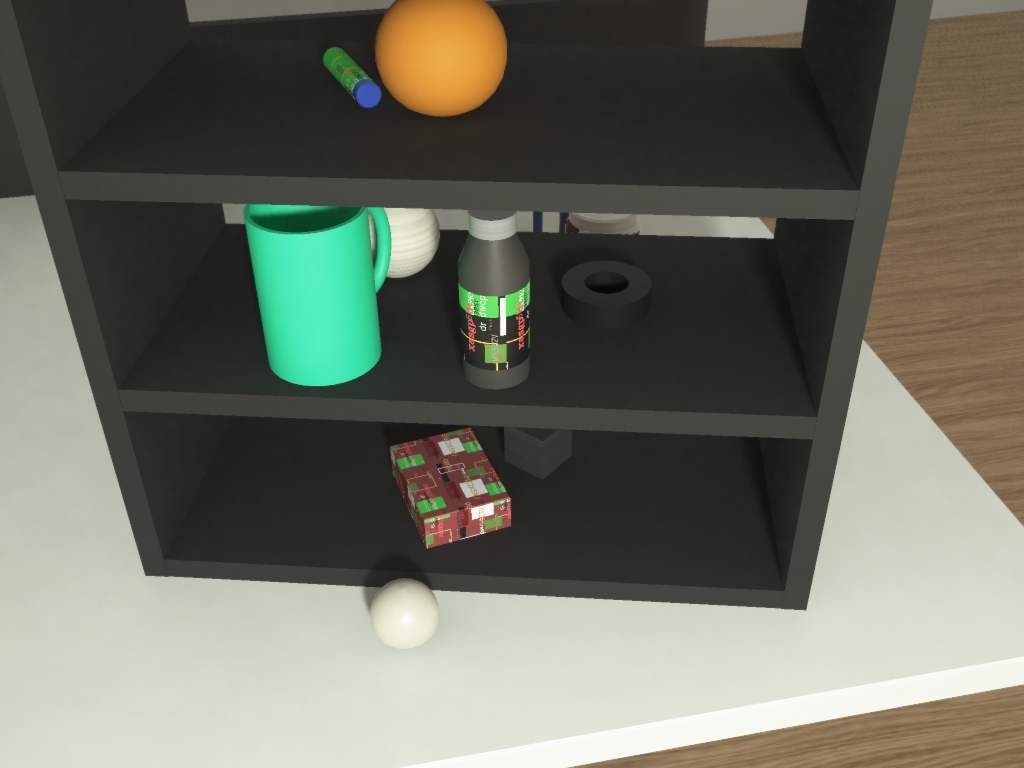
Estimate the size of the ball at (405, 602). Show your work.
Actual size ≈ 4.6 cm
Opposite edges: (405, 578), (405, 648)
Size in pixels = 648 - 578 = 70 px
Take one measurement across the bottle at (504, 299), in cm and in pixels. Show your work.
Actual size ≈ 4.4 cm
Opposite edges: (459, 299), (529, 299)
Size in pixels = 529 - 459 = 70 px
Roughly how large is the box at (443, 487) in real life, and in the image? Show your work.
Actual size ≈ 7.3 cm
Opposite edges: (404, 498), (496, 474)
Size in pixels = √((496 - 404)² + (498 - 474)²) = 95 px
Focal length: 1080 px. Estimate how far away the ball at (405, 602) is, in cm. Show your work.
Distance = focal length · actual size / size in pixels = 1080 · 4.6 / 70 = 71.0 cm
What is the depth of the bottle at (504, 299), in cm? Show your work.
Distance = focal length · actual size / size in pixels = 1080 · 4.4 / 70 = 67.9 cm
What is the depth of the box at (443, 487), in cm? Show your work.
Distance = focal length · actual size / size in pixels = 1080 · 7.3 / 95 = 83.0 cm
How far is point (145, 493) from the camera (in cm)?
76.3
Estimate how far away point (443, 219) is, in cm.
128.6
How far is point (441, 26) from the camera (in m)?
0.63
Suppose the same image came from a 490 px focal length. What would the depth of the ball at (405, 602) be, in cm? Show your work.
Distance = focal length · actual size / size in pixels = 490 · 4.6 / 70 = 32.2 cm
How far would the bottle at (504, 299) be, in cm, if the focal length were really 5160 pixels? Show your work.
Distance = focal length · actual size / size in pixels = 5160 · 4.4 / 70 = 324.3 cm
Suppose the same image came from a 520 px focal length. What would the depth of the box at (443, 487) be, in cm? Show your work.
Distance = focal length · actual size / size in pixels = 520 · 7.3 / 95 = 40.0 cm
